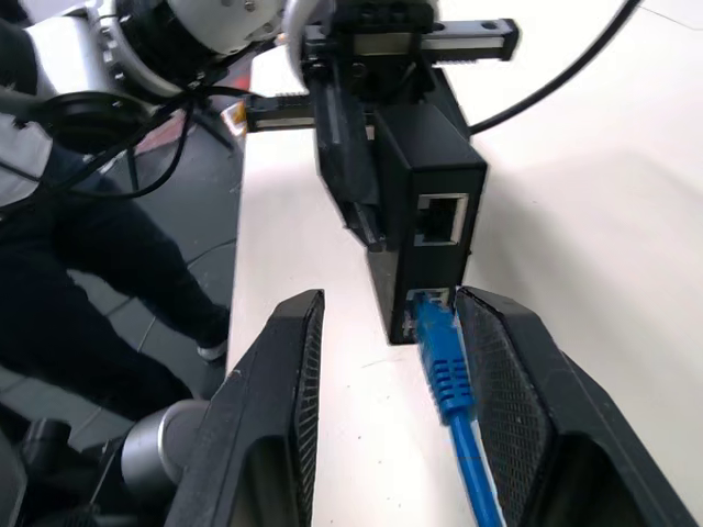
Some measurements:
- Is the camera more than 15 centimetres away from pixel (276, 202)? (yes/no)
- yes
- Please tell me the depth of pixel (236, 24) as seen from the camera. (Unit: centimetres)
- Looks like 21.5 centimetres.
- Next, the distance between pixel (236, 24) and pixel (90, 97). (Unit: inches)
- I'd say 3.7 inches.
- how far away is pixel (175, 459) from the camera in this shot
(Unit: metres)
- Maybe 0.354 metres.
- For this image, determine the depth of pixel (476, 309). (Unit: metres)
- 0.087 metres, roughly.
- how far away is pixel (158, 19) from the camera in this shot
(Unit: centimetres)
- 21.6 centimetres or so.
